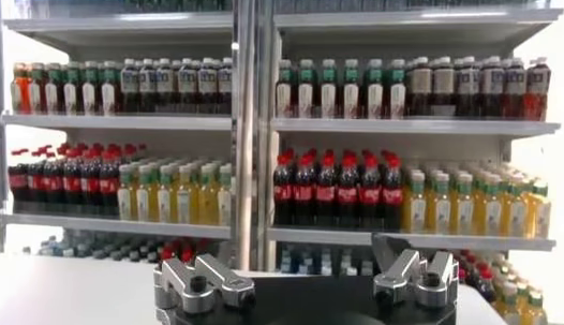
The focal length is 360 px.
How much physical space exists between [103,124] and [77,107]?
0.175 m

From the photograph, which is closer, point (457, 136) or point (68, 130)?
point (457, 136)

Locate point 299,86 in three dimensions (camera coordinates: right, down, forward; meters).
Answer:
(0.061, -0.254, 1.192)

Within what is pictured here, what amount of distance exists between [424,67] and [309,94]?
1.239ft

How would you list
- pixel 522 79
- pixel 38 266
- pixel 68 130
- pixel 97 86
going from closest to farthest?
pixel 38 266
pixel 522 79
pixel 97 86
pixel 68 130

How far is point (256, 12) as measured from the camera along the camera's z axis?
1083mm

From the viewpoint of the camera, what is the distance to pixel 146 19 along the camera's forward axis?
48.96 inches

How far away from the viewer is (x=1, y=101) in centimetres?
204.6

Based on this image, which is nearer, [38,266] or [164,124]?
[38,266]

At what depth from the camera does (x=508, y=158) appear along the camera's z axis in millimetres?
1371

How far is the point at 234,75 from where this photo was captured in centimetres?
105.9

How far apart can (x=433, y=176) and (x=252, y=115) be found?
60.8cm

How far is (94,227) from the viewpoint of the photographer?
1.259m

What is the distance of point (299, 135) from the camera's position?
1460mm

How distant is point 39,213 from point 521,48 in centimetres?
195.5

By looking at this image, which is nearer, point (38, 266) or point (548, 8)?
point (38, 266)

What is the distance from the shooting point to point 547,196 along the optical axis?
1.060 metres

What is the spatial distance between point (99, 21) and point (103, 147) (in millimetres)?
490

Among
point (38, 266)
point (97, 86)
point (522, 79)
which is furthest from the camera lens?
point (97, 86)

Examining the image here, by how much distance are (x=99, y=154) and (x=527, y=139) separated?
5.477 ft

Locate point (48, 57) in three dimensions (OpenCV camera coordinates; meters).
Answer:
(-1.245, -0.560, 1.941)

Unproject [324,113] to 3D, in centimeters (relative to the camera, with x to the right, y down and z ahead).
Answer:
(14.2, -16.3, 117.7)

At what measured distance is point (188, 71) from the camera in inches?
48.92
